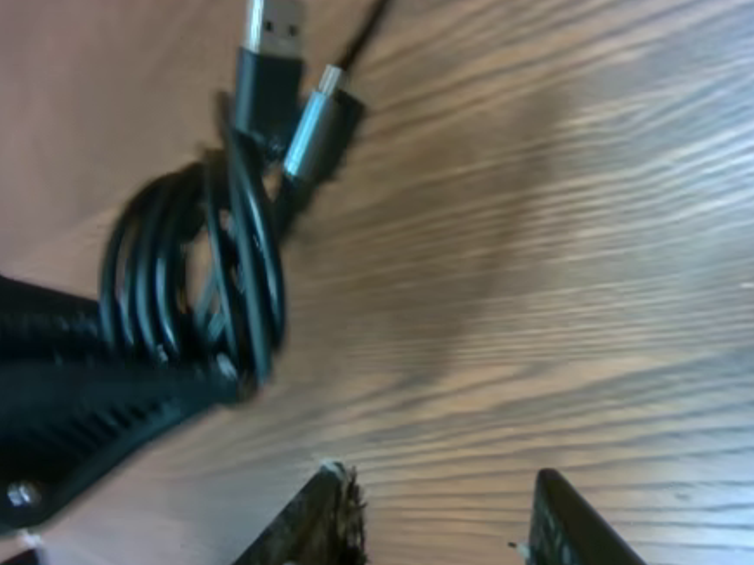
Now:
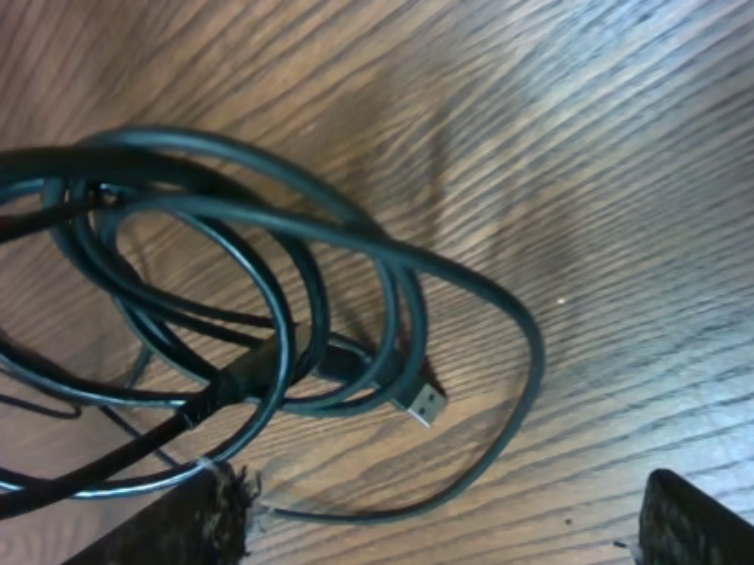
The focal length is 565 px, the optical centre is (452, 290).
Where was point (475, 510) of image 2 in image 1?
[598, 467]
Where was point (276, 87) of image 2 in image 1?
[554, 47]
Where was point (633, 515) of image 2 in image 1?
out of view
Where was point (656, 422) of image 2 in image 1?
out of view
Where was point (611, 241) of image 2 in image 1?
out of view
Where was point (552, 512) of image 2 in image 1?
[675, 487]
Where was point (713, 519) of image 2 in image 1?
on the gripper
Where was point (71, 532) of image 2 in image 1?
hidden
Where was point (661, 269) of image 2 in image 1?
out of view
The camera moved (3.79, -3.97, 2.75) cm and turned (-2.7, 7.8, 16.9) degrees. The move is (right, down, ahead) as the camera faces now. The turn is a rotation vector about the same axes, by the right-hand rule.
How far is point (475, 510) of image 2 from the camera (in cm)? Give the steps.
Match in image 1: (598, 467)
Lens distortion: small
Without the rotation = (598, 467) rotated by (2.7, -7.8, -16.9) degrees = (557, 397)
Parallax in y = 397 - 510 = -113 px
Pixels from centre = 397 - 290 = 107 px
Depth = (focal length * move down - pixels from centre * move ahead) / parallax = (565 * (-3.97) - 107 * 2.75) / (-113) = (-2243.05 - 294.25) / (-113) = -2537.3 / (-113) = 22.5 cm
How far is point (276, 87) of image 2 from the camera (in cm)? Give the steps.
Match in image 1: (554, 47)
Lens distortion: small
Without the rotation = (554, 47) rotated by (2.7, -7.8, -16.9) degrees = (399, 9)
Parallax in x = 399 - 276 = 123 px
Pixels from centre = 399 - 452 = -53 px
Depth = (focal length * move right - pixels from centre * move ahead) / parallax = (565 * 3.79 - (-53) * 2.75) / 123 = (2141.35 - (-145.75)) / 123 = 2287.1 / 123 = 18.6 cm
